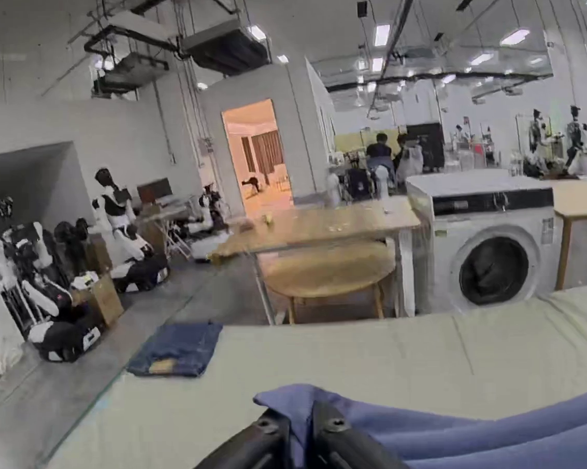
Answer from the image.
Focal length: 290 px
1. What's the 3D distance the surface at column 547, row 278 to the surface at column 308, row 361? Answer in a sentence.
As the crow flies, the surface at column 547, row 278 to the surface at column 308, row 361 is 1188 mm.
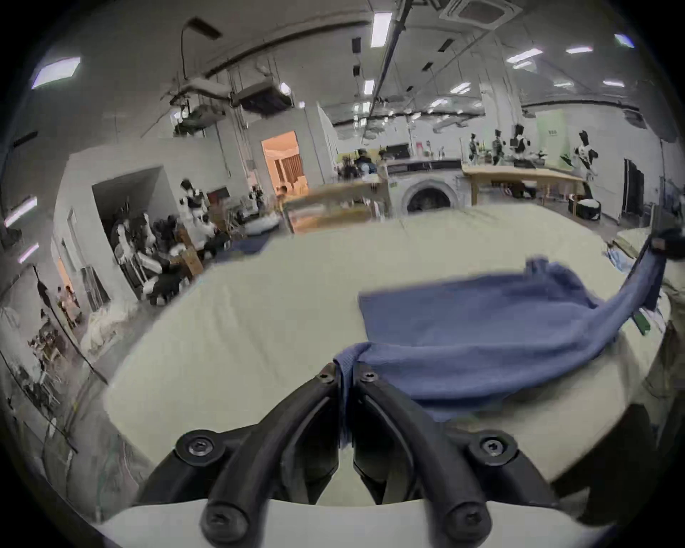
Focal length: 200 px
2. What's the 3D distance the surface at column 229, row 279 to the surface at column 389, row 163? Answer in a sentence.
As the crow flies, the surface at column 229, row 279 to the surface at column 389, row 163 is 1241 mm.
